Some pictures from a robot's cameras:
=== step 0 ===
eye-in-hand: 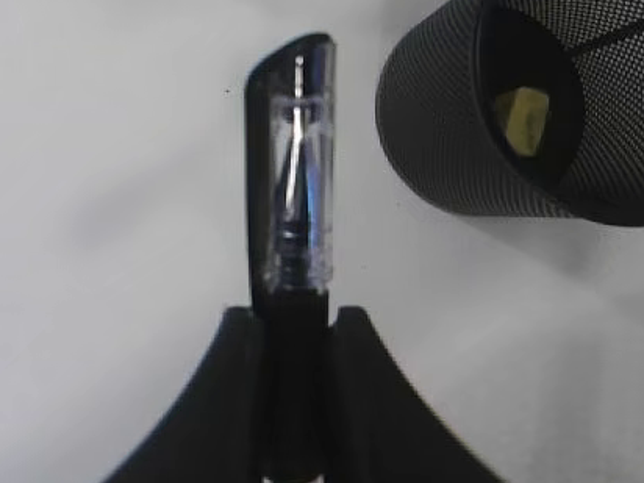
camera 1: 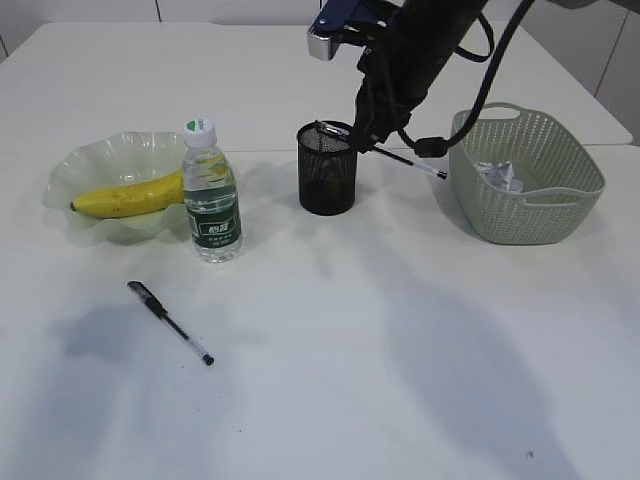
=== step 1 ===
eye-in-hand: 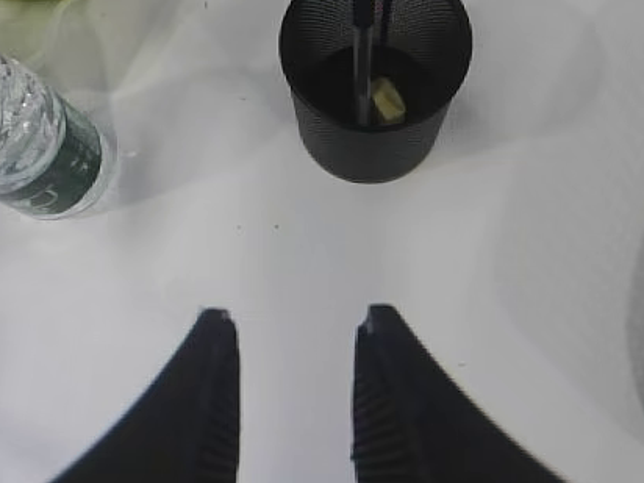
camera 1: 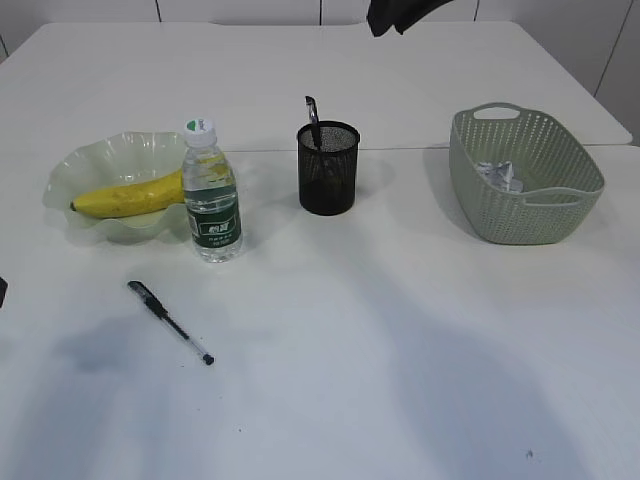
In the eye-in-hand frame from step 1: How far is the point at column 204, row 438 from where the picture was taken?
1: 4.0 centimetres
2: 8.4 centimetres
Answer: 2: 8.4 centimetres
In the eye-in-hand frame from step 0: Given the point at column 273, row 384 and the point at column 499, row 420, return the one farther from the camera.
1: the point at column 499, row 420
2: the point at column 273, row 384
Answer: 1: the point at column 499, row 420
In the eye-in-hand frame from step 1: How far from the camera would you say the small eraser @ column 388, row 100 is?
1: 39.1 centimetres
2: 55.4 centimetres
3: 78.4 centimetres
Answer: 1: 39.1 centimetres
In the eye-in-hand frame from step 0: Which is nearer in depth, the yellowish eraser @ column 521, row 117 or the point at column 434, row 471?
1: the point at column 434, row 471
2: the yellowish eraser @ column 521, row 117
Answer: 1: the point at column 434, row 471
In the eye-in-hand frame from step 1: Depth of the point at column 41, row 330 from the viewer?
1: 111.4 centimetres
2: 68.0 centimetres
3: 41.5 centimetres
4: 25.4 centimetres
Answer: 3: 41.5 centimetres
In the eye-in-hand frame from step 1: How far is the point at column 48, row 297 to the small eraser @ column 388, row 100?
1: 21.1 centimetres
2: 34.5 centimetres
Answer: 1: 21.1 centimetres
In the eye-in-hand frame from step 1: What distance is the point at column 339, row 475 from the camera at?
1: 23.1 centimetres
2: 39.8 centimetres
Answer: 2: 39.8 centimetres
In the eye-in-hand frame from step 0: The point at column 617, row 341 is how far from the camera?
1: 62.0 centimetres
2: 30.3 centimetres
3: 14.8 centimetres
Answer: 2: 30.3 centimetres
